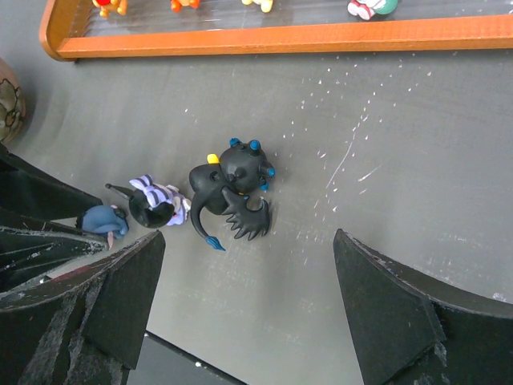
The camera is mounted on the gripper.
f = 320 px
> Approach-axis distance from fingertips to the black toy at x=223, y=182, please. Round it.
Around 3 in forward.
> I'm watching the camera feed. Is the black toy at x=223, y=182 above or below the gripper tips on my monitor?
The black toy at x=223, y=182 appears above the gripper tips in the picture.
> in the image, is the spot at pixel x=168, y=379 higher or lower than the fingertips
In the image, the spot at pixel x=168, y=379 appears lower than the fingertips.
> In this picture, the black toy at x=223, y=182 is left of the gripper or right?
Left.
